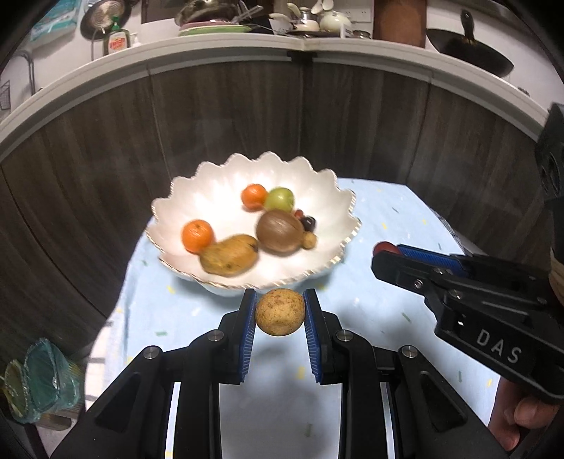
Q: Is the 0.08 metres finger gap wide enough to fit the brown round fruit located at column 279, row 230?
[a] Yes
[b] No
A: a
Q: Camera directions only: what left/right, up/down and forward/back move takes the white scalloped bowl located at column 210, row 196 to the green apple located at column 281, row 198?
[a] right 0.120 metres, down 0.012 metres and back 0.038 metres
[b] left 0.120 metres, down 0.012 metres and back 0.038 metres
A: a
